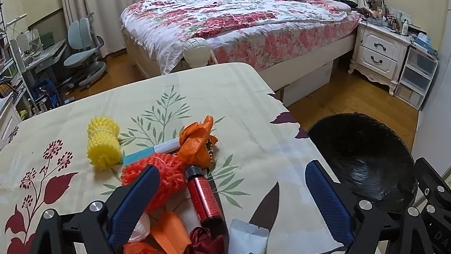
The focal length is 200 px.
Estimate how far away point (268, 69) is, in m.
0.91
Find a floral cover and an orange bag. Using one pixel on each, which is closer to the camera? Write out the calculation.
Floral cover: pixel (261, 28), depth ≈ 78.9 cm
Orange bag: pixel (193, 153), depth ≈ 21.2 cm
Depths: 21.2 < 78.9
Closer to the camera: orange bag
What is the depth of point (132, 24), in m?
1.17
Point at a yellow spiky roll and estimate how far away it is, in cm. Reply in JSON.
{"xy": [103, 150], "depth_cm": 20.9}
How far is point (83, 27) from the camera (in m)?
1.65
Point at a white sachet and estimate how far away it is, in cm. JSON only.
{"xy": [247, 239], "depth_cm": 14.4}
